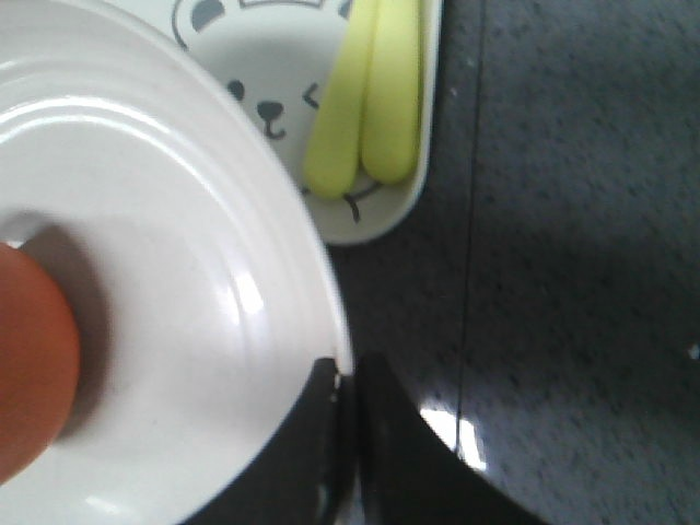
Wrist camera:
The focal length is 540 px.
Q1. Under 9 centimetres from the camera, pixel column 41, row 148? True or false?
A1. false

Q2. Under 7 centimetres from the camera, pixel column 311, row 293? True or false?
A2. false

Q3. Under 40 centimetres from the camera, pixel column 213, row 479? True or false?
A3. true

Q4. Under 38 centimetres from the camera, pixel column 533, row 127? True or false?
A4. true

